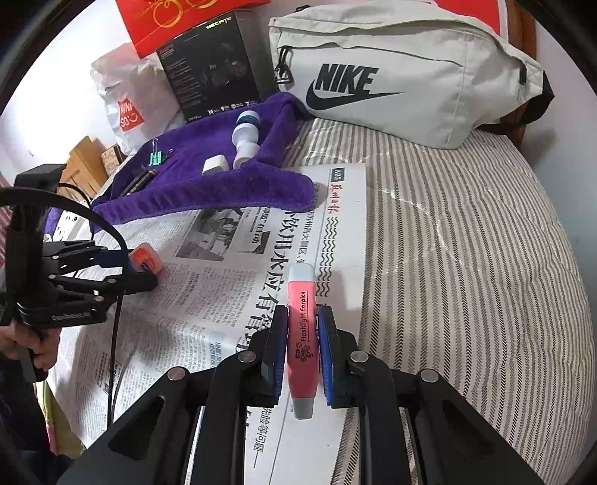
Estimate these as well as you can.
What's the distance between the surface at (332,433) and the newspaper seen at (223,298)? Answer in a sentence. The distance is about 11.9 centimetres.
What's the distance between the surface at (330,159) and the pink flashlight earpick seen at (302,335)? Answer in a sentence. The distance is about 19.9 centimetres.
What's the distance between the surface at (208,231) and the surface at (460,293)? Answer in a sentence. The distance is about 22.4 centimetres.
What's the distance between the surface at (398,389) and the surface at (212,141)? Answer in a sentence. The distance is about 40.2 centimetres.
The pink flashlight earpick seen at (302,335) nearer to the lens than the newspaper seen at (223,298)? Yes
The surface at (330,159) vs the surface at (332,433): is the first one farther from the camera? Yes
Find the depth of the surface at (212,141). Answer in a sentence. The camera is 33.2 centimetres from the surface at (212,141).
